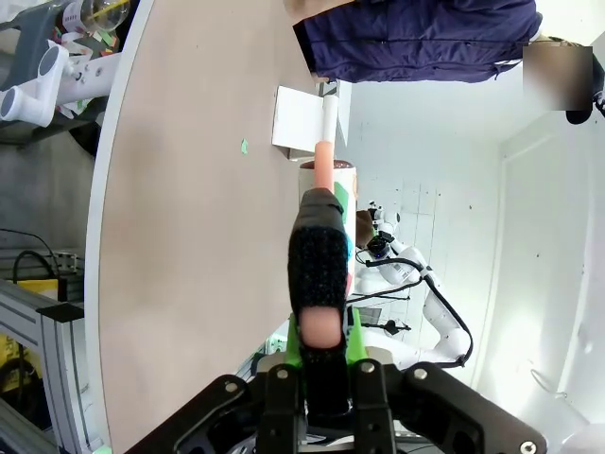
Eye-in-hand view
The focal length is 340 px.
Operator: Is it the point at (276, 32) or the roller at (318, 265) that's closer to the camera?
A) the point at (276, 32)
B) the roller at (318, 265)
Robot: B) the roller at (318, 265)
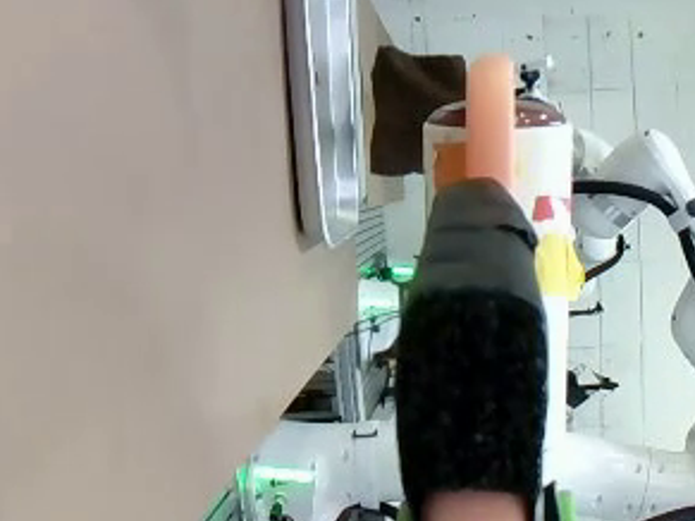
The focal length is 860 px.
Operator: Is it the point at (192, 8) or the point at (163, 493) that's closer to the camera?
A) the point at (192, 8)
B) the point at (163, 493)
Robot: B) the point at (163, 493)
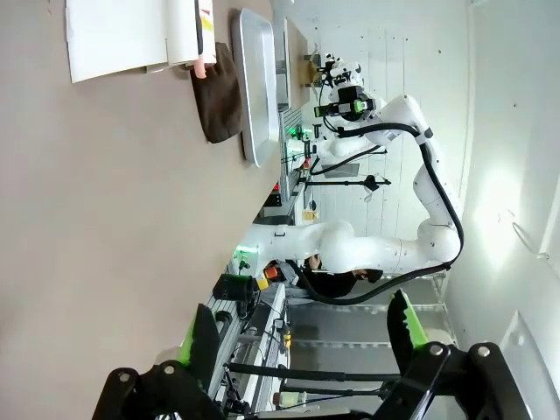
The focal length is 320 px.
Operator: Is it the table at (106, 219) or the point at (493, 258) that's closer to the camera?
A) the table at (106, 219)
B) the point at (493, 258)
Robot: A) the table at (106, 219)
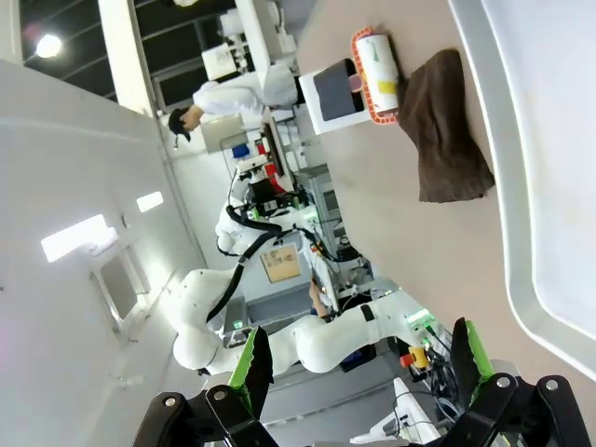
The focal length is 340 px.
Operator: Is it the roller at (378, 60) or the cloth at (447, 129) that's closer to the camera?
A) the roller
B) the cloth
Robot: B) the cloth
